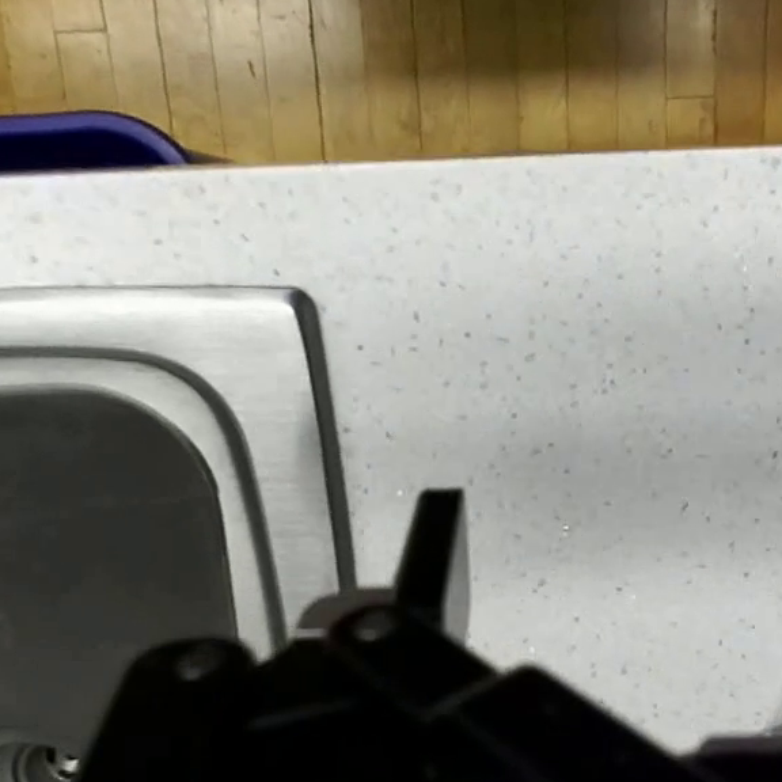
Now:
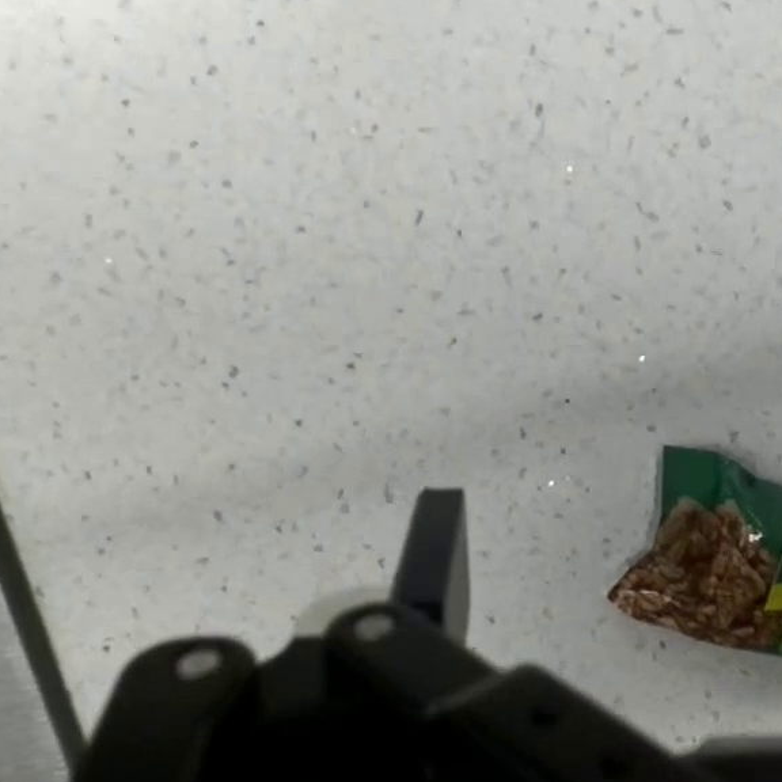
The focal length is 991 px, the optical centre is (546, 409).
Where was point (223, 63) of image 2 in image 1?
[582, 399]
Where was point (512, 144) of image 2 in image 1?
[753, 470]
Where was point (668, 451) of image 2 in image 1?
out of view
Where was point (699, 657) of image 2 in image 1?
out of view
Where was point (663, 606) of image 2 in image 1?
out of view
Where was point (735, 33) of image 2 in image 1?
out of view
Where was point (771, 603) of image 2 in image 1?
out of view
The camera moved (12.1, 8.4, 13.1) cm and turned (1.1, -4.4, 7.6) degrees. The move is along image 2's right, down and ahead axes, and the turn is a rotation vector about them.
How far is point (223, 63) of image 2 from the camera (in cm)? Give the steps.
In image 1: (582, 399)
Lens distortion: small
With the camera's turn undone = (582, 399) rotated by (-1.1, 4.4, -7.6) degrees = (658, 408)
Parallax in x = 658 - 223 = 435 px
Pixels from centre = 658 - 546 = 112 px
Depth = (focal length * move right - pixels from centre * move ahead) / parallax = (991 * 12.1 - 112 * 13.1) / 435 = (11991.1 - 1467.2) / 435 = 10523.9 / 435 = 24.2 cm
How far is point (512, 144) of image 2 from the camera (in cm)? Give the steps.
In image 1: (753, 470)
Lens distortion: small
With the camera's turn undone = (753, 470) rotated by (-1.1, 4.4, -7.6) degrees = (842, 457)
Parallax in x = 842 - 512 = 330 px
Pixels from centre = 842 - 546 = 296 px
Depth = (focal length * move right - pixels from centre * move ahead) / parallax = (991 * 12.1 - 296 * 13.1) / 330 = (11991.1 - 3877.6) / 330 = 8113.5 / 330 = 24.6 cm
